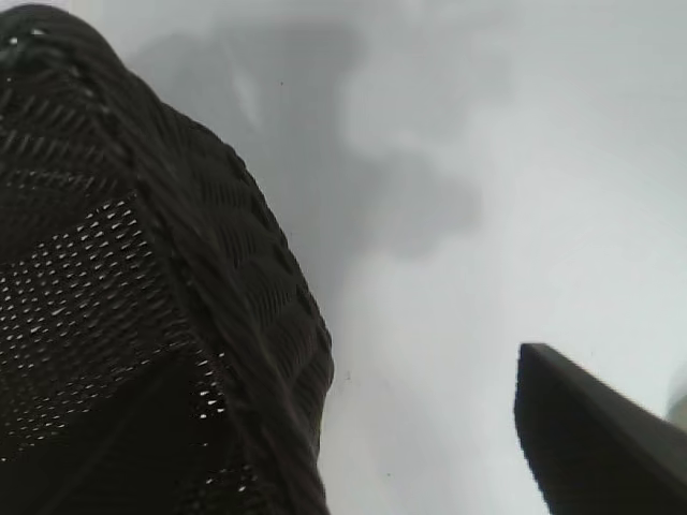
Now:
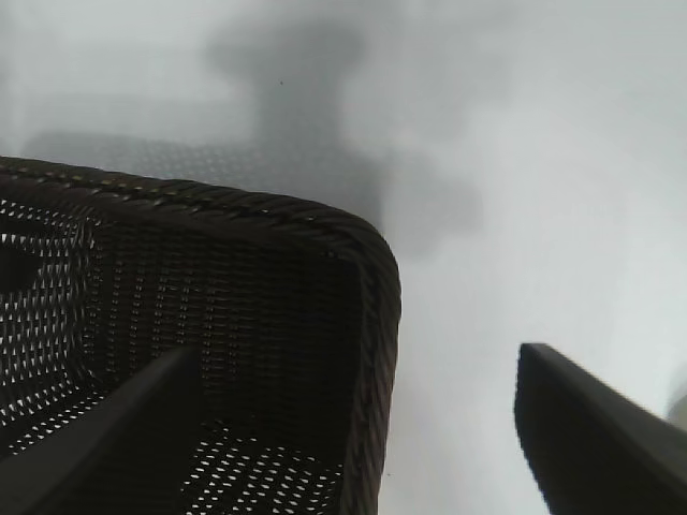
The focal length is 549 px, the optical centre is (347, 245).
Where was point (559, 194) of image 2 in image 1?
[559, 194]
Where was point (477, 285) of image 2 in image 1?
[476, 286]
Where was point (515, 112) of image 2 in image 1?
[514, 111]
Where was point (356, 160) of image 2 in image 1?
[355, 160]
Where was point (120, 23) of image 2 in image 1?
[117, 24]
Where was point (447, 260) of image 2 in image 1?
[446, 260]
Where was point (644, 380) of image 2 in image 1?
[645, 379]
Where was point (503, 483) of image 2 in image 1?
[504, 483]
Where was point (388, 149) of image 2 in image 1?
[386, 149]
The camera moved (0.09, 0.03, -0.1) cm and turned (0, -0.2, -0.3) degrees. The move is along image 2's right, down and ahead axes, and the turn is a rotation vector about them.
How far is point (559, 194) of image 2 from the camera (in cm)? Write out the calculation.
In image 1: (559, 194)
Lens distortion: small
With the camera's turn undone = (559, 194) rotated by (0, 0.2, 0.3) degrees = (561, 195)
Disparity in x = 561 − 559 = 2 px, too small to triangulate
Estimated depth ≈ 30.6 cm
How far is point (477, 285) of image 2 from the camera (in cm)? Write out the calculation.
In image 1: (476, 286)
Lens distortion: small
With the camera's turn undone = (476, 286) rotated by (0, 0.2, 0.3) degrees = (478, 287)
Disparity in y = 287 − 285 = 2 px, too small to triangulate
Estimated depth ≈ 31.8 cm
